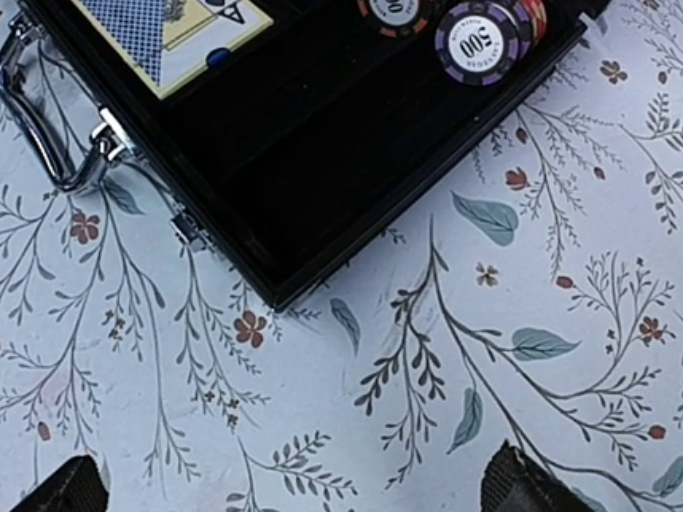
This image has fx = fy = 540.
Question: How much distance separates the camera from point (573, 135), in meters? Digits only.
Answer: 0.25

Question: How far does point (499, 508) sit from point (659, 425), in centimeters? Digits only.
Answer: 17

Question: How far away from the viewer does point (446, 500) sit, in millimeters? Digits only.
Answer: 202

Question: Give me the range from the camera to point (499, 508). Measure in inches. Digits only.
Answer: 4

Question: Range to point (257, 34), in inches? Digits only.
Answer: 9

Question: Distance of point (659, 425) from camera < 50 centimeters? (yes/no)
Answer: Yes.

